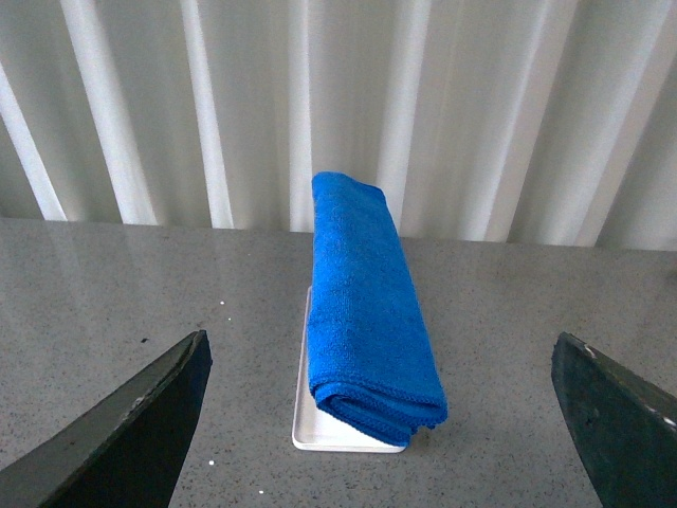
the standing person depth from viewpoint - No standing person visible.
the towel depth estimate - 35.0 centimeters.
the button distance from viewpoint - Not in this picture.
